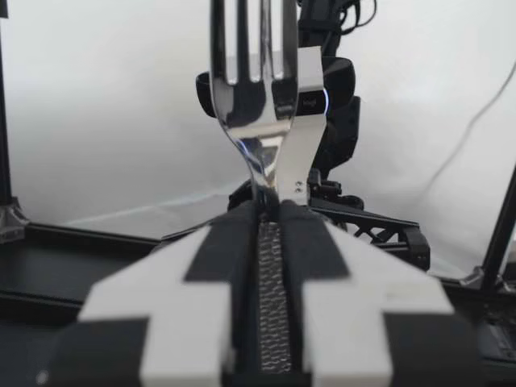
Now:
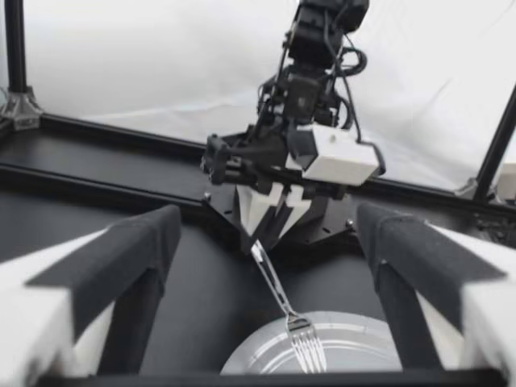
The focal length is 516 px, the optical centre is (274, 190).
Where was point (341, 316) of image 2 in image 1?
out of view
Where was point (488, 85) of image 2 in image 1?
[486, 169]
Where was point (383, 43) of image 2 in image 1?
[374, 130]
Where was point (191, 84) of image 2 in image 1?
[182, 178]
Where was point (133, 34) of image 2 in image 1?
[120, 134]
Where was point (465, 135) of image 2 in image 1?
[466, 219]
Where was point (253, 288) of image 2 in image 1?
out of view
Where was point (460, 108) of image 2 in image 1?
[459, 192]
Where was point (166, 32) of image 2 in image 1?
[154, 130]
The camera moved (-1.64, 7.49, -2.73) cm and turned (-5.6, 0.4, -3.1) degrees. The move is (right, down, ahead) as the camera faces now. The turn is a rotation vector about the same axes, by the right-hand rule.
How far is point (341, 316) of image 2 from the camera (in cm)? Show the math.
Same point in image 1: out of view, so can't triangulate
Estimated depth ≈ 54.4 cm
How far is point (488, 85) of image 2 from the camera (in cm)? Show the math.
Same point in image 1: (486, 169)
Lens distortion: small
Without the rotation = (486, 169) rotated by (5.6, -0.4, 3.1) degrees = (486, 130)
Shift in y = 130 − 85 = 45 px
Pixels from centre = 130 − 190 = -60 px
Depth = (focal length × move down − pixels from centre × move ahead) ÷ shift = (516 × 7.49 − (-60) × (-2.73)) ÷ 45 = (3864.84 − 163.8) ÷ 45 = 3701.04 ÷ 45 = 82.2 cm
